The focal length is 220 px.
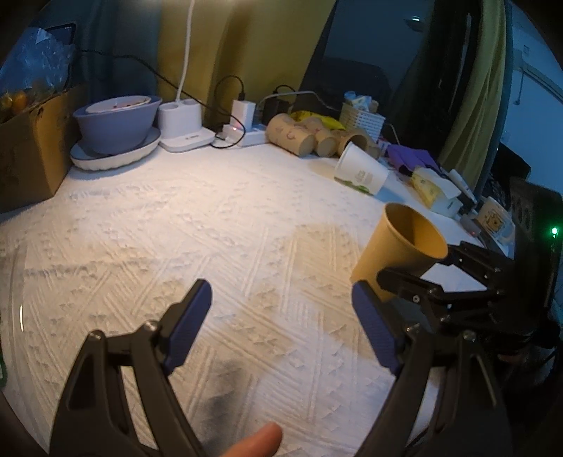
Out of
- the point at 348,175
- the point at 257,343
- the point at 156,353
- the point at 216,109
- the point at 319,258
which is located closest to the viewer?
the point at 156,353

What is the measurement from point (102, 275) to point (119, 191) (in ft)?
0.430

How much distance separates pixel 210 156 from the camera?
1.102 ft

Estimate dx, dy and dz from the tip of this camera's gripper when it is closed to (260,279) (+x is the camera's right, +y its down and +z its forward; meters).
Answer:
(-0.016, 0.009, 0.049)

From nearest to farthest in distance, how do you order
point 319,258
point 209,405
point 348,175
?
point 209,405 → point 319,258 → point 348,175

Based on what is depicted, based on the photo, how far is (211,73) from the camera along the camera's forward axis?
1.060ft

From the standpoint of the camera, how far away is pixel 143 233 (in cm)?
18.1

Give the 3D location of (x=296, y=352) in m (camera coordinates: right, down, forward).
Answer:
(0.012, 0.090, 0.136)

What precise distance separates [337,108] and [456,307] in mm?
663

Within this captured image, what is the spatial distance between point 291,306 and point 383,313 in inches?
3.81

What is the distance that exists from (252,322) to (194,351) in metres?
0.048

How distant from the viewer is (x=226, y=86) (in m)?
0.368

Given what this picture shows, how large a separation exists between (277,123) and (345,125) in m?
0.241

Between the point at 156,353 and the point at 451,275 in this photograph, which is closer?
the point at 156,353

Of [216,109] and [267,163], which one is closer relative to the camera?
[267,163]

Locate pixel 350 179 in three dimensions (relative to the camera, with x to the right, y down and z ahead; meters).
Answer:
(0.119, -0.080, 0.342)

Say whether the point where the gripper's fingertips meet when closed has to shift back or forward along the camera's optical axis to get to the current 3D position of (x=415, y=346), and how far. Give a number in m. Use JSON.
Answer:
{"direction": "back", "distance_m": 0.073}

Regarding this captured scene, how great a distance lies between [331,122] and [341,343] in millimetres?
496

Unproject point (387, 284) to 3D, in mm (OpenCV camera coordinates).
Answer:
(84, 44, 149)

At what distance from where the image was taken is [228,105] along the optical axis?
0.394 m

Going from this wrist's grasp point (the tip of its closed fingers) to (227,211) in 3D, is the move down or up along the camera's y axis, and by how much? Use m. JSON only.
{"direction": "up", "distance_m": 0.053}

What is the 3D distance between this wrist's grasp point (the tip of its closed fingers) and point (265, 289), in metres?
0.047

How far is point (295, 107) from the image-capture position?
51.2cm

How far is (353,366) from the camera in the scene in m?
0.133

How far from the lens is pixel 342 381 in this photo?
4.81 inches

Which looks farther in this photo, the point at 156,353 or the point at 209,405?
the point at 209,405

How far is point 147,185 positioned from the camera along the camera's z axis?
0.238 meters
